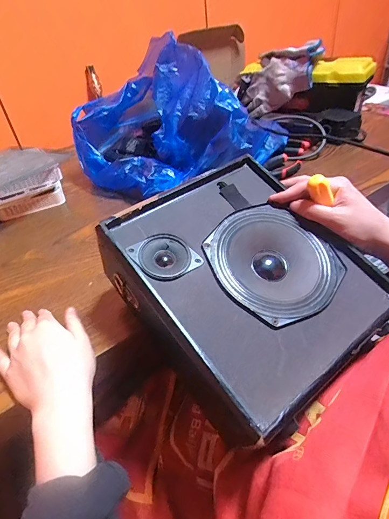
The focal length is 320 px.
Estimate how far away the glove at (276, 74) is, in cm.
73.4
